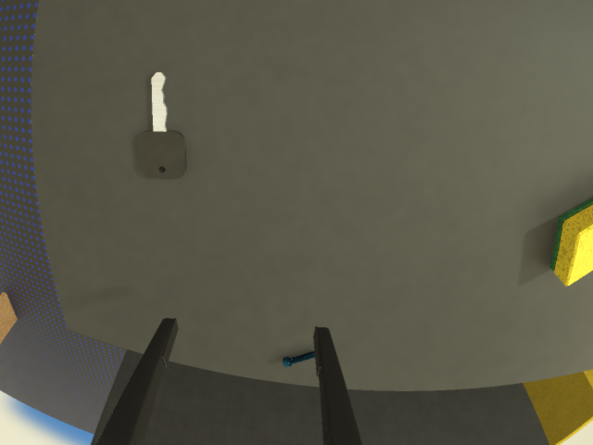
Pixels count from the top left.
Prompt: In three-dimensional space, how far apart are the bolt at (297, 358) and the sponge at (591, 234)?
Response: 10.6 inches.

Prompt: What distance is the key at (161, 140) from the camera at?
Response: 5.9 inches.

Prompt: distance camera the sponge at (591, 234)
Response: 6.7 inches.

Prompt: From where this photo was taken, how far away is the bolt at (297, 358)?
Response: 9.7 inches.

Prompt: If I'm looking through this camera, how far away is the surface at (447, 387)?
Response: 12.2 inches.

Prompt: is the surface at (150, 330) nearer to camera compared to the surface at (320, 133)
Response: No.

